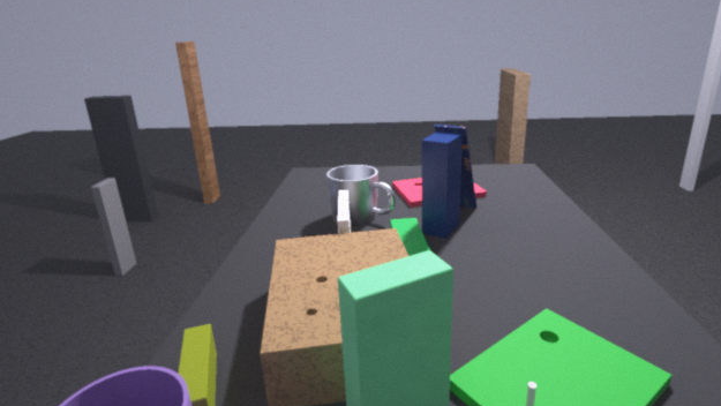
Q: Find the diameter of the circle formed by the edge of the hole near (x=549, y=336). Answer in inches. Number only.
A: 0.7
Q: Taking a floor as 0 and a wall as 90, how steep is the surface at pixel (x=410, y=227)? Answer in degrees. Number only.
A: 0
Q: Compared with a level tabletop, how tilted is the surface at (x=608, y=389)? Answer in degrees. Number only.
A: 0
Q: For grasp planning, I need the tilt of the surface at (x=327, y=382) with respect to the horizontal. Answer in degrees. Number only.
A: 90
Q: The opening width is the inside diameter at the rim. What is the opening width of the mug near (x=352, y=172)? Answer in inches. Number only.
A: 3.2
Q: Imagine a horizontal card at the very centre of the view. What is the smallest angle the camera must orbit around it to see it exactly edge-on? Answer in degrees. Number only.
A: 23
